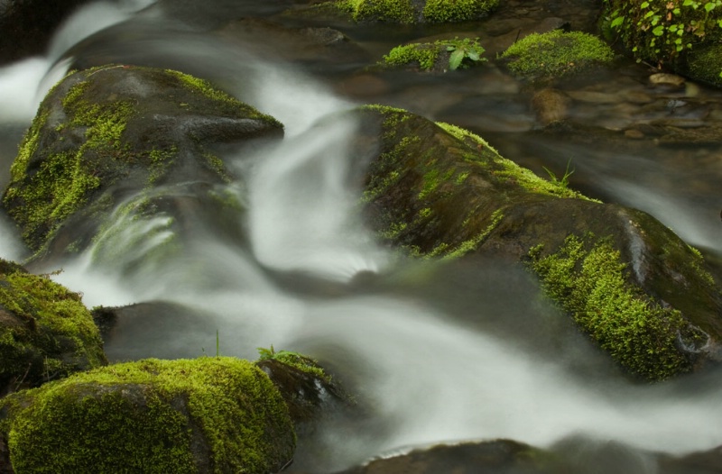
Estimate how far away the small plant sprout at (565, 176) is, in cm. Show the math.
Edges: (542, 168), (574, 168)
True size ≈ 29.0 cm
Size in pixels = 574 - 542 = 32 px
Focal length ≈ 730 px
Depth = focal length * true size / size in pixels = 730 * 29.0 / 32 = 661.6 cm
